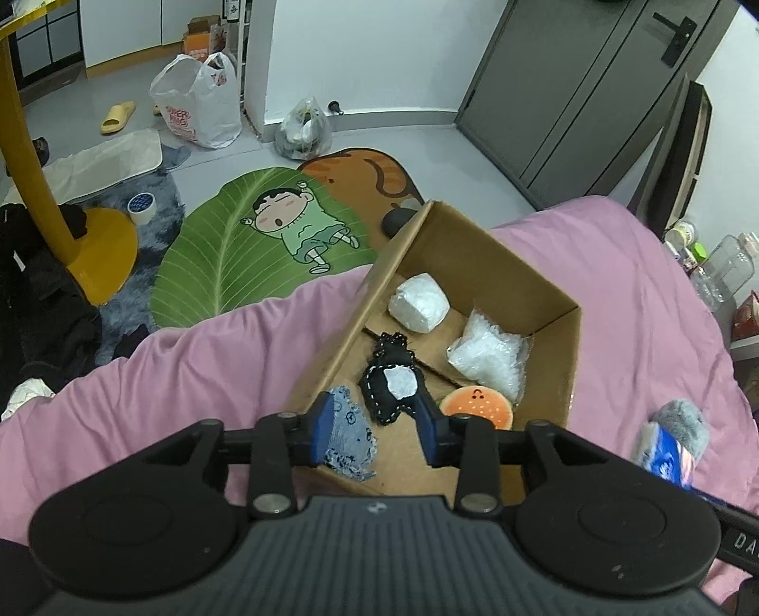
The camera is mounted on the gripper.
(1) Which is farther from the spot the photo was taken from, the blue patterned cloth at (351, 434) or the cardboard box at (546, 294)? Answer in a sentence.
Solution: Comparing the cardboard box at (546, 294) and the blue patterned cloth at (351, 434), the more distant object is the cardboard box.
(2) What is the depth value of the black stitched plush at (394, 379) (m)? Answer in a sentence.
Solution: The distance from the camera to the black stitched plush at (394, 379) is 0.259 meters.
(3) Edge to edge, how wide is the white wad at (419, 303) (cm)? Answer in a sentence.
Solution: A grasp on the white wad at (419, 303) requires a jaw opening of about 4.5 centimeters.
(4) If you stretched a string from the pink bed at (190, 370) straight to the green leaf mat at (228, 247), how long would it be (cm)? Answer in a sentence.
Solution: The segment joining the pink bed at (190, 370) and the green leaf mat at (228, 247) has a length of 67.9 centimeters.
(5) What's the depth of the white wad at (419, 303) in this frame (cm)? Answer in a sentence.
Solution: From the viewpoint of this photo, the white wad at (419, 303) is 27.5 centimeters away.
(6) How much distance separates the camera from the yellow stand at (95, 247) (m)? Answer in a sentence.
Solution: The distance from the camera to the yellow stand at (95, 247) is 0.722 meters.
